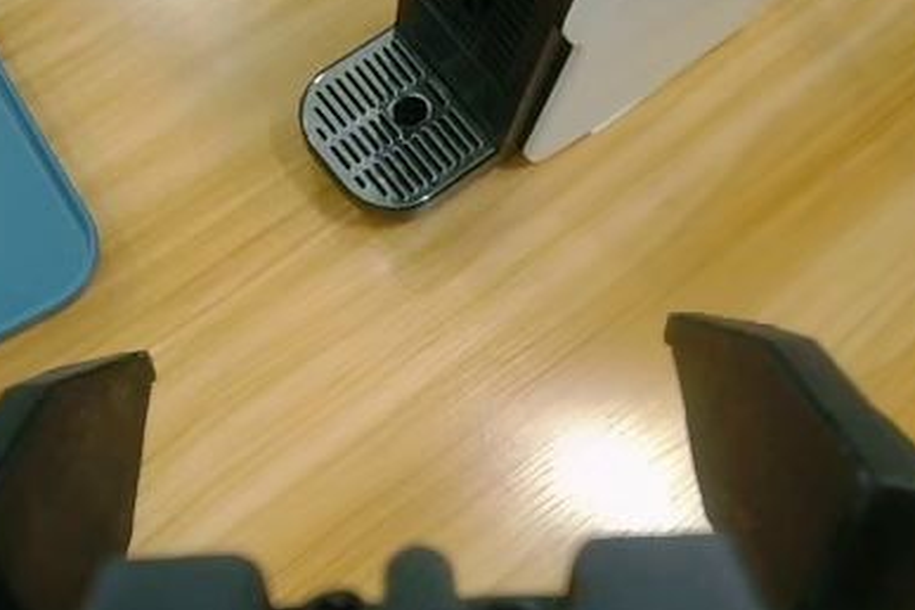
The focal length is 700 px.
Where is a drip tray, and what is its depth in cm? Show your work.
Position in the image: (386, 124)
Endpoints: (336, 64), (438, 191)
Span in pixels = √((438 − 336)² + (191 − 64)²) = 163 px
Real span ≈ 8.2 cm
Depth = focal length × real span / span in pixels = 700 × 8.2 / 163 = 35.2 cm
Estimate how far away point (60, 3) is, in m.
0.361
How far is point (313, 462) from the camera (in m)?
0.332
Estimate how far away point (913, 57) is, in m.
0.418
